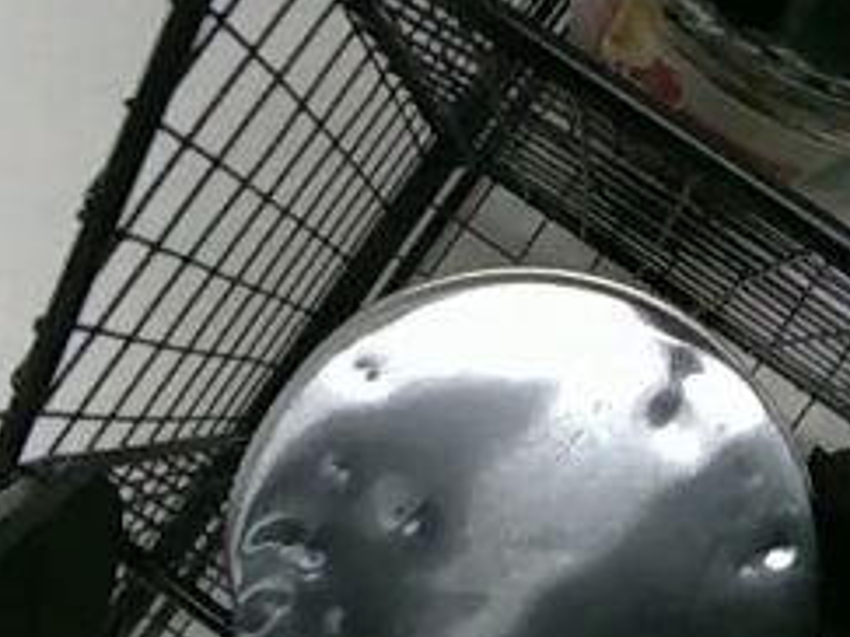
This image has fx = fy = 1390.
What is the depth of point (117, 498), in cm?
15.1
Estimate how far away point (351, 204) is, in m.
0.32
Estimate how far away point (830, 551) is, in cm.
13.9
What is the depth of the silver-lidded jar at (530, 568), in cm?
12.9
